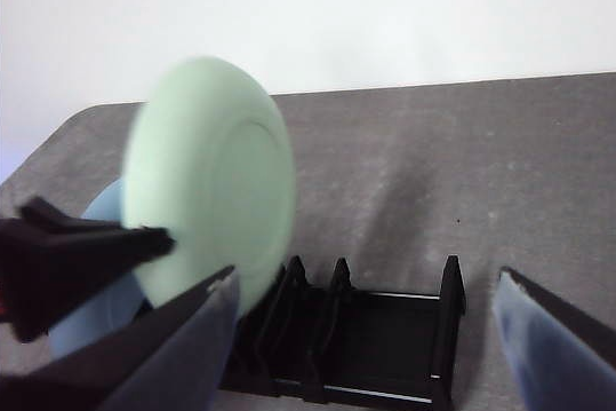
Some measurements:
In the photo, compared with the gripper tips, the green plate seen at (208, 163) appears higher.
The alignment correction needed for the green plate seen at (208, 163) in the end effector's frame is 10.6 centimetres left and 4.2 centimetres down.
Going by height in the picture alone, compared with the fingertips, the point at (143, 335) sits lower.
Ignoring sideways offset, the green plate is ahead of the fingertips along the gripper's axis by 20.9 centimetres.
